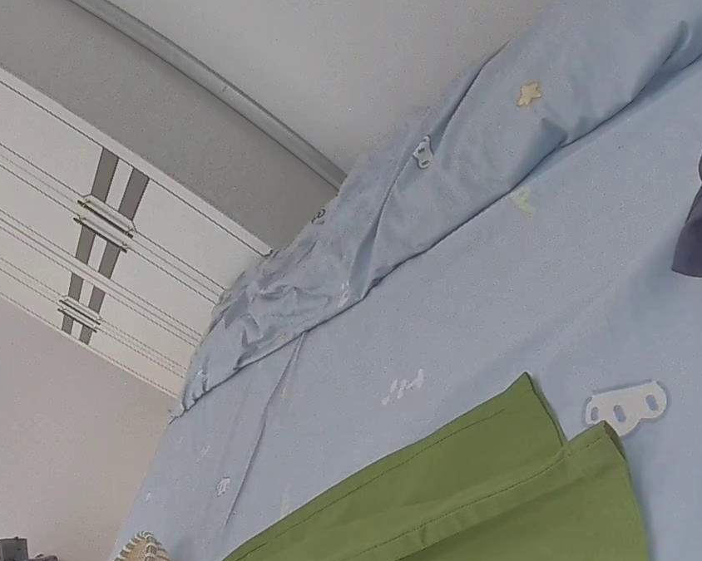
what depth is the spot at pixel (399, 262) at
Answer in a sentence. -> The spot at pixel (399, 262) is at a depth of 23.6 inches.
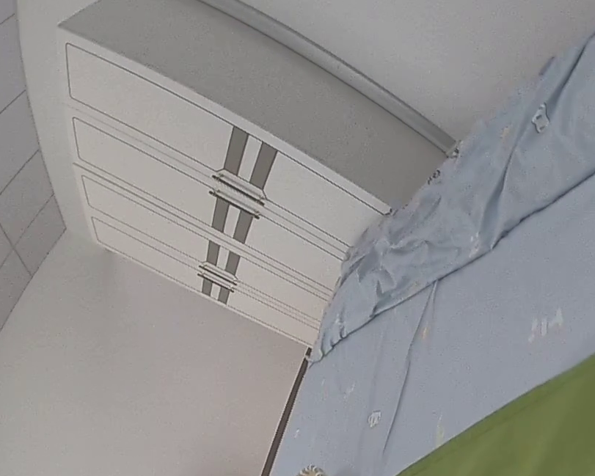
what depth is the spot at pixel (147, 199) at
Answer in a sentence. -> The spot at pixel (147, 199) is at a depth of 83.0 inches.
